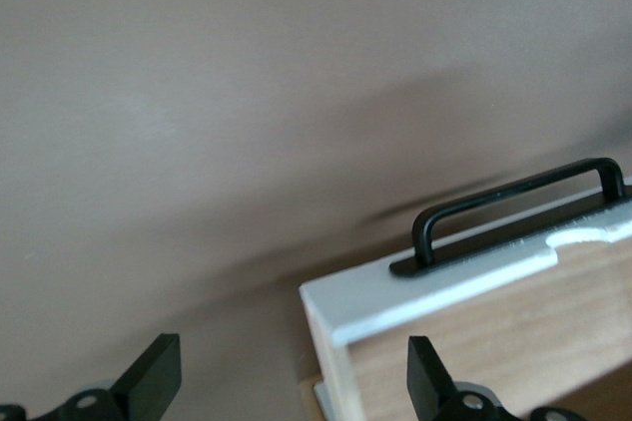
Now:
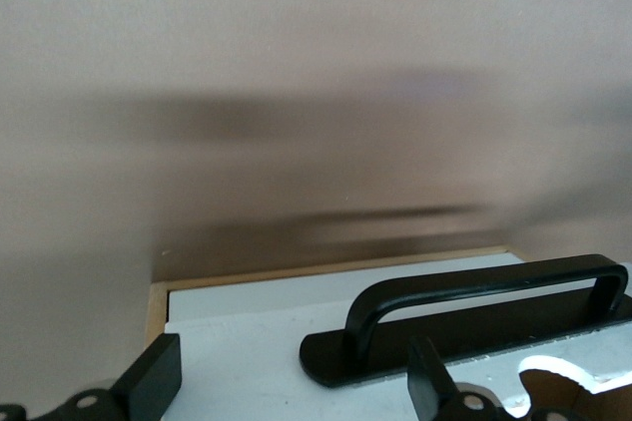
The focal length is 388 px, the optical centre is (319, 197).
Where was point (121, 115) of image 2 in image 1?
[256, 272]
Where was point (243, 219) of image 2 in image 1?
hidden
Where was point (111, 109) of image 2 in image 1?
[250, 270]
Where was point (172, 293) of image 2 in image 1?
[315, 386]
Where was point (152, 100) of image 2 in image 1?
[272, 256]
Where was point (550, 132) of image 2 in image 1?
hidden
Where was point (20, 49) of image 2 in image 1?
[197, 253]
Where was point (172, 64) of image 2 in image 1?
[278, 230]
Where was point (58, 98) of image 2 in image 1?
[220, 274]
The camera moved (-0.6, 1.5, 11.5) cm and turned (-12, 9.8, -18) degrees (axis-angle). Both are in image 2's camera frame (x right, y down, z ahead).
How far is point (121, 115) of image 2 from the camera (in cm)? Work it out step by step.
Match in image 1: (256, 272)
Lens distortion: small
Without the rotation = (256, 272) rotated by (12, -9.8, 18) degrees = (179, 158)
Shift in x = 179 − 121 = 58 px
Pixels from centre = 179 − 319 = -140 px
Depth = (focal length × move right − pixels from centre × move ahead) ÷ shift = (388 × (-0.6) − (-140) × 11.5) ÷ 58 = (-232.8 − (-1610)) ÷ 58 = 1377.2 ÷ 58 = 23.7 cm
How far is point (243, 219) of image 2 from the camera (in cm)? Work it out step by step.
Match in image 1: hidden, so can't triangulate
Depth by eye ≈ 28.9 cm
